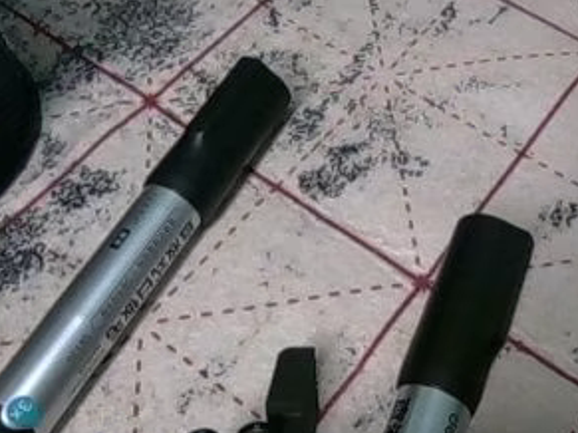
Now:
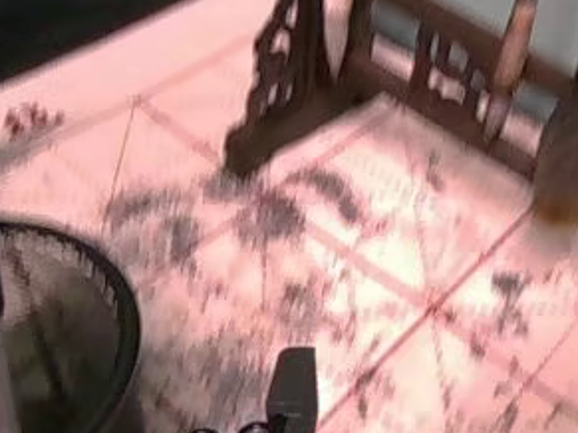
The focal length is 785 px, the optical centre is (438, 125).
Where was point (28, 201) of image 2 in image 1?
out of view
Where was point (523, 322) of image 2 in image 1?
out of view
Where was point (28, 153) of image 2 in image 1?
out of view
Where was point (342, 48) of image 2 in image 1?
out of view
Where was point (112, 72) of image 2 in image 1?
out of view
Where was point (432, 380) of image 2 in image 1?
out of view
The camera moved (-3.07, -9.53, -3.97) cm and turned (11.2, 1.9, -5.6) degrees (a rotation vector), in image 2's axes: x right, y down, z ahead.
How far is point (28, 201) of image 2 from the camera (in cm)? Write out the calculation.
In image 1: out of view, so can't triangulate
Depth by eye ~ 34.2 cm
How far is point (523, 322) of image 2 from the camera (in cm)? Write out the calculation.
In image 1: out of view, so can't triangulate
Depth by eye ~ 32.8 cm
